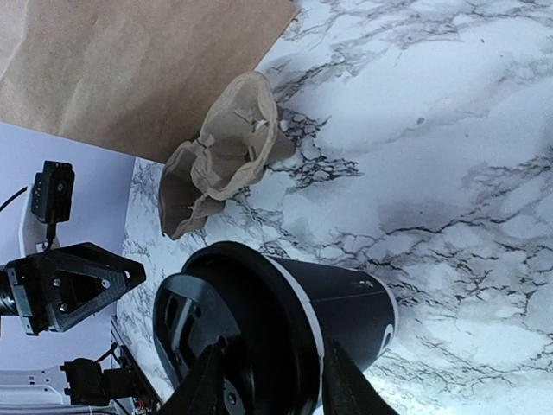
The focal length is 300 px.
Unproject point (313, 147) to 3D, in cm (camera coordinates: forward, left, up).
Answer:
(23.9, -3.6, 4.7)

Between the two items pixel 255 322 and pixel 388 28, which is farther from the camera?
pixel 388 28

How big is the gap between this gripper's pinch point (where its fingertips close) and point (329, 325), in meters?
0.024

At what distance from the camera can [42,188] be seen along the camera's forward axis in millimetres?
202

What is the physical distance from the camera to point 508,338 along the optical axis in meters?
0.114

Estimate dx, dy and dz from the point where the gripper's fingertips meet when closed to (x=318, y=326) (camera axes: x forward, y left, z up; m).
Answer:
(0.004, -0.016, 0.009)

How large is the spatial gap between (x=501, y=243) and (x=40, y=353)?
922 mm

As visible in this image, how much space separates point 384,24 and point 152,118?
26.9cm

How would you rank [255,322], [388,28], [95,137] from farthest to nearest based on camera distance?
[95,137] > [388,28] > [255,322]

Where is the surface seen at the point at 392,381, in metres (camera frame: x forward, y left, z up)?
(0.159, -0.080, -0.114)

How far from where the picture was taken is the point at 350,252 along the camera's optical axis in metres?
0.201

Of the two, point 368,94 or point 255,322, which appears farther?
point 368,94

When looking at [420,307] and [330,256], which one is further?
[330,256]

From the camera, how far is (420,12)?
0.173 meters

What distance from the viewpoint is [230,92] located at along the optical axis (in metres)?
0.265

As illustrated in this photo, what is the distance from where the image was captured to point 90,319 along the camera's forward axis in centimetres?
64.3

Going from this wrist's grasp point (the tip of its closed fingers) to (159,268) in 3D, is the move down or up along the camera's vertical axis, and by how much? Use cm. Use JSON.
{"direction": "down", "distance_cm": 4.7}

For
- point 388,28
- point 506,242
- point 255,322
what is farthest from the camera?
point 388,28

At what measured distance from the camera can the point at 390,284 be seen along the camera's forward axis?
0.573 feet

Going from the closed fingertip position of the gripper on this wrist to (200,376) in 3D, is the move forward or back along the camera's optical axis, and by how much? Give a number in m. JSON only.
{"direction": "back", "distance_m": 0.023}

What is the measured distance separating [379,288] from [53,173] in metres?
0.258

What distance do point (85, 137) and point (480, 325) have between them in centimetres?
41.4

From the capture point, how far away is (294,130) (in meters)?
0.257

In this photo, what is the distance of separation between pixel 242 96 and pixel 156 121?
130 millimetres

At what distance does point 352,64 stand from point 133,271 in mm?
246

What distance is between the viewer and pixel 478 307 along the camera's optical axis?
0.131m

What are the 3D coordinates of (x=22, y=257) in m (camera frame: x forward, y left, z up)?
(0.197, 0.216, -0.046)
